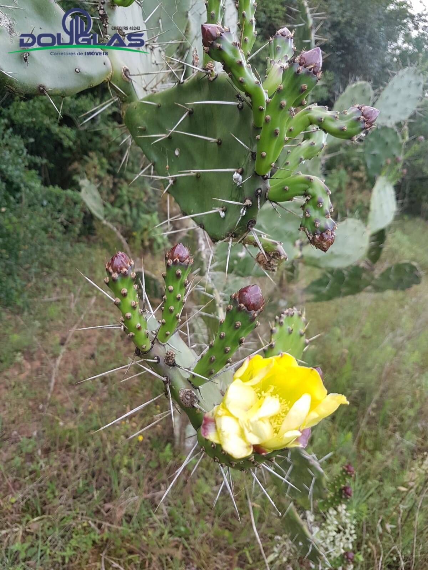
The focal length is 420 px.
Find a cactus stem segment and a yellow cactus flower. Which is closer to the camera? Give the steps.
Cactus stem segment: pixel (234, 66), depth ≈ 23.9 cm
Yellow cactus flower: pixel (269, 407), depth ≈ 19.0 cm
Depths: 19.0 < 23.9
Answer: yellow cactus flower
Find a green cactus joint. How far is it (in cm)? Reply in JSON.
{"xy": [286, 107], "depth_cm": 24.2}
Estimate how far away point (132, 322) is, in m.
0.242
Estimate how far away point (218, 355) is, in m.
0.258
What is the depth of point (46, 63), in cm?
34.1
